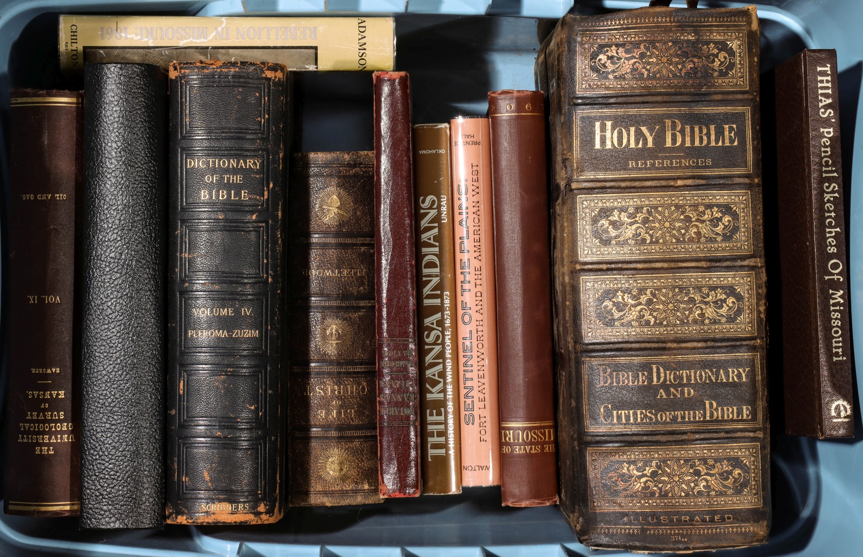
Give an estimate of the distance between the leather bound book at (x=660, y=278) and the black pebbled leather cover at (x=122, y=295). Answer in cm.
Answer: It comes to 32.8 centimeters.
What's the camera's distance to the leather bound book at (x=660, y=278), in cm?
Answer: 40.3 centimeters or so.
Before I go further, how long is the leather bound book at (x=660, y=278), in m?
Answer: 0.331 meters, roughly.
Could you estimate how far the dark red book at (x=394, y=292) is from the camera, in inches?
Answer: The depth is 16.0 inches.
